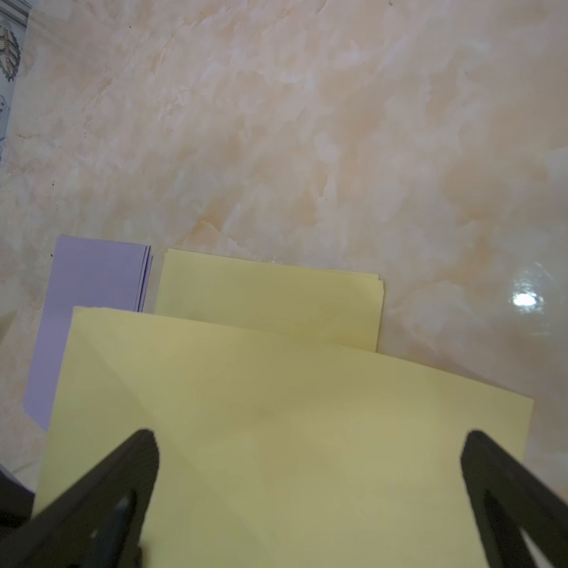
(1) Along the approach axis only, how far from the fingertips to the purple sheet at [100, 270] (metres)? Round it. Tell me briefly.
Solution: About 0.24 meters.
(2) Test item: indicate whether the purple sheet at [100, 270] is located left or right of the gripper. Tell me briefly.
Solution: Left.
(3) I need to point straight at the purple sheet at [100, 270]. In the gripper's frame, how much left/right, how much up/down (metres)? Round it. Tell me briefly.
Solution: It's 0.23 meters left and 0.06 meters down.
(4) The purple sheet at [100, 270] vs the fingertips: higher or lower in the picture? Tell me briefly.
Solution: The purple sheet at [100, 270] is higher in the picture.
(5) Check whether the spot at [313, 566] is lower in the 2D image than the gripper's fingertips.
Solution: Yes.
